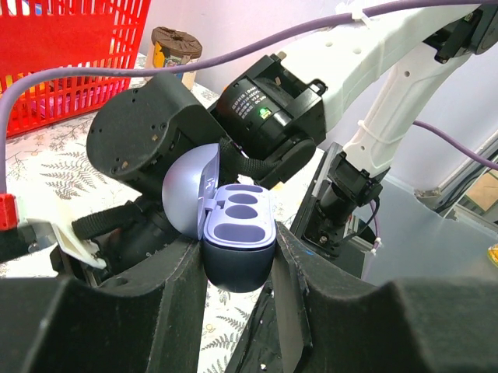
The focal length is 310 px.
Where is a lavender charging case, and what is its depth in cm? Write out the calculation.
Location: (229, 217)
Edges: (183, 154), (267, 278)
Apparent size = √((267 - 183)² + (278 - 154)²) = 150 px
Actual size ≈ 5.6 cm
Depth = focal length × actual size / apparent size = 310 × 5.6 / 150 = 11.6 cm
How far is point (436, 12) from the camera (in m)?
0.246
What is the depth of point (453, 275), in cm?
58.4
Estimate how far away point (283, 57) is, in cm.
23.6
